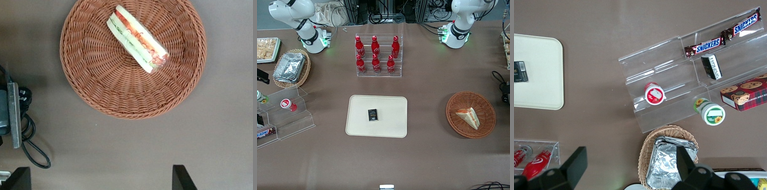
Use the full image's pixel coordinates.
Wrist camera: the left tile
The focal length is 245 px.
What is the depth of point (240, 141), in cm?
62.8
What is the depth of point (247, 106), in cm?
59.5
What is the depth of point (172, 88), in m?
0.539
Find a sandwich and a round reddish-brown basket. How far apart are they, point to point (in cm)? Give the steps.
Sandwich: pixel (136, 38), depth ≈ 43.6 cm
Round reddish-brown basket: pixel (85, 73), depth ≈ 53.7 cm
Difference in the image plane ≈ 12.7 cm
Depth difference = 53.7 − 43.6 = 10.1 cm
Total distance = √(difference in the image plane² + depth difference²) = √(12.7² + 10.1²) = 16.2 cm
